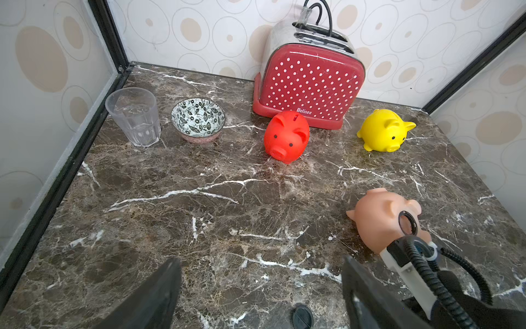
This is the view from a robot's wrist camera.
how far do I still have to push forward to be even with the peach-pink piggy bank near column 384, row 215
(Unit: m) 0.191m
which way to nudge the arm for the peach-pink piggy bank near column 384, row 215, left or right right
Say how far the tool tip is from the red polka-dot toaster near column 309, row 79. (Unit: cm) 44.1cm
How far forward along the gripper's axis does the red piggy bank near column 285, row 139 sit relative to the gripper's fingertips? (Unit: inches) 12.2in
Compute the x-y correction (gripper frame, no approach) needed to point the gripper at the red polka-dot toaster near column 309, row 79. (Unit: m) right 0.119m, up 0.059m
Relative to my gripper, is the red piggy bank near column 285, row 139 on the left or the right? right
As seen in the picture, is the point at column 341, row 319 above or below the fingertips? below
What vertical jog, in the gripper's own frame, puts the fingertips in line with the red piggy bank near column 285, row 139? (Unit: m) down 0.045m
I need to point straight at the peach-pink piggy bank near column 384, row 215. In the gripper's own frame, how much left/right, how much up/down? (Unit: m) right 0.221m, down 0.135m
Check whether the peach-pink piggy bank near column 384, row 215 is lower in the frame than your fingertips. no
